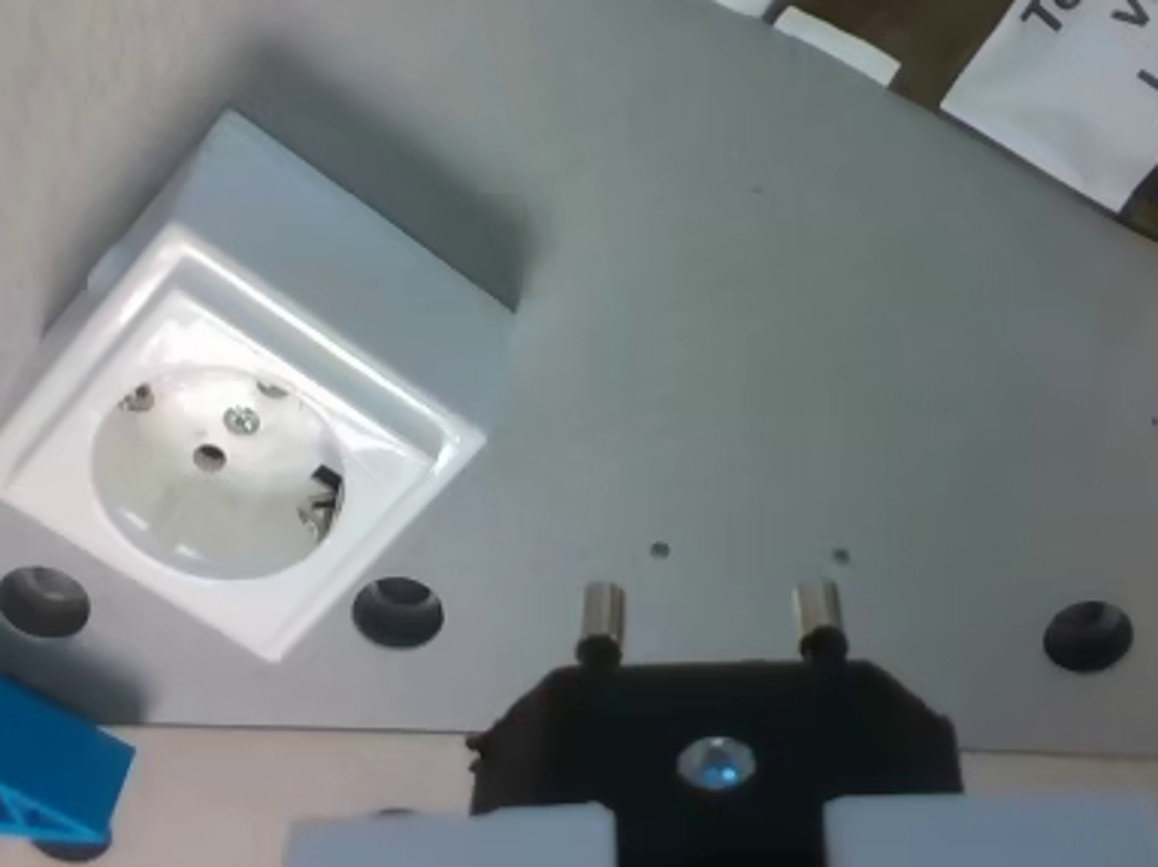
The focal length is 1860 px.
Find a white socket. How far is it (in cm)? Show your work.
Position in the image: (267, 382)
Opposite edges: (131, 575), (386, 222)
Apparent size = √((386 − 131)² + (575 − 222)²) = 435 px
Actual size ≈ 7.3 cm
Distance from the camera = focal length × actual size / apparent size = 1860 × 7.3 / 435 = 31.2 cm
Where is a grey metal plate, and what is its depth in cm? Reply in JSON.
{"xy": [820, 330], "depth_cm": 34.0}
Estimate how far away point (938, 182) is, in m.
0.326
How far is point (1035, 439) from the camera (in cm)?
35.1
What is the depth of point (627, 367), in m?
0.343
